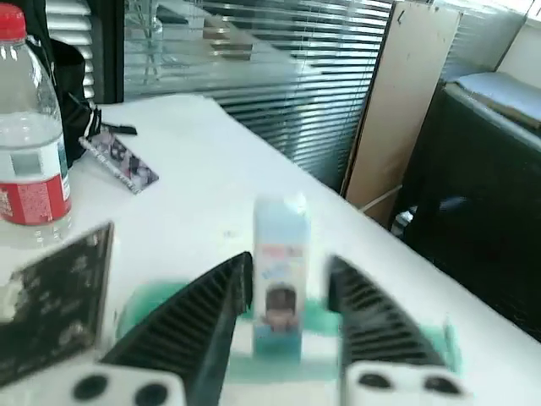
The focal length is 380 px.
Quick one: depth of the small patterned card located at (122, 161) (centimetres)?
48.1 centimetres.
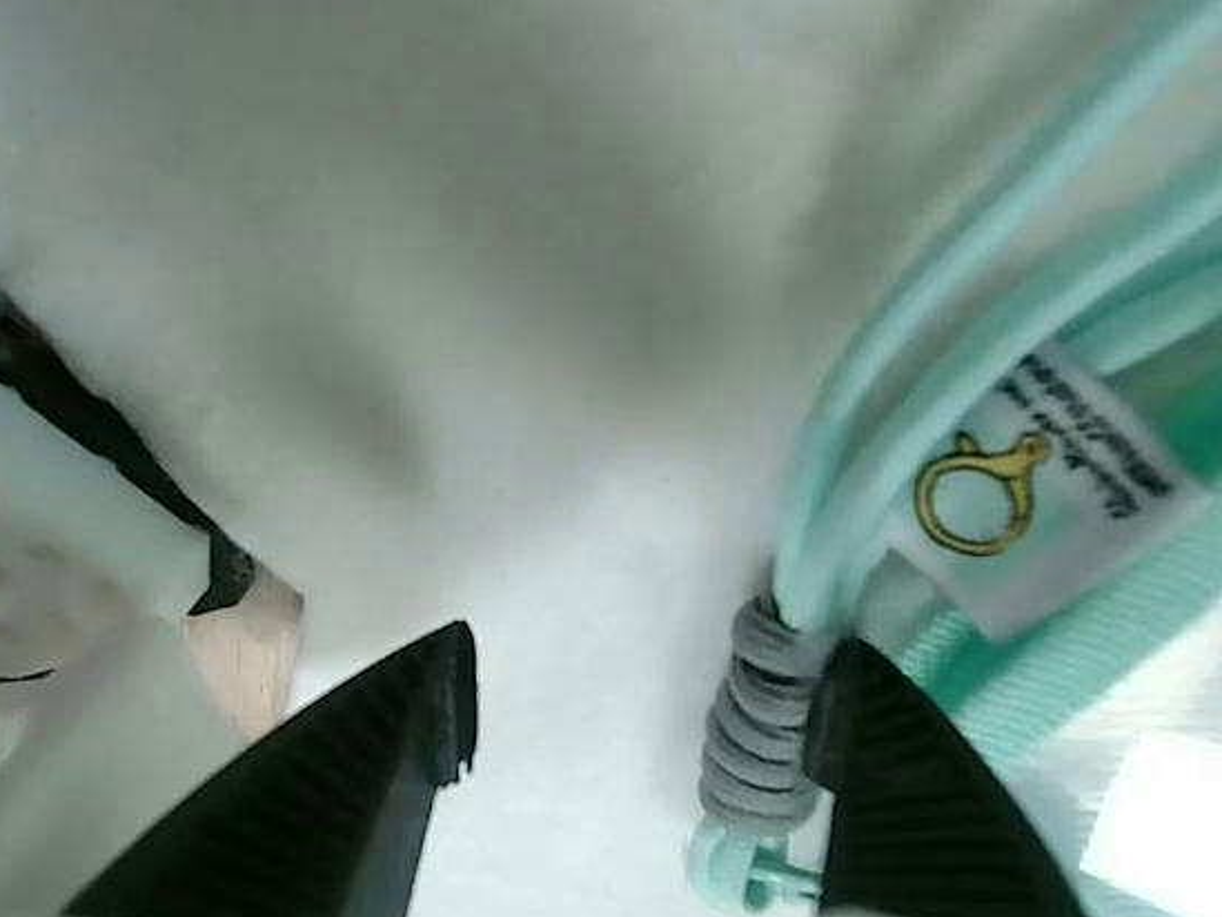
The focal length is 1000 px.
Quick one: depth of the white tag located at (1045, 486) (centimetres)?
12.3 centimetres.
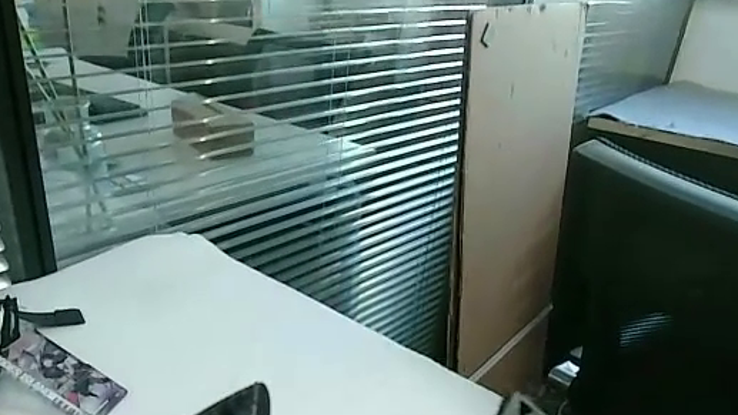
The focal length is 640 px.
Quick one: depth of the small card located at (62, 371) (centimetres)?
49.0 centimetres.
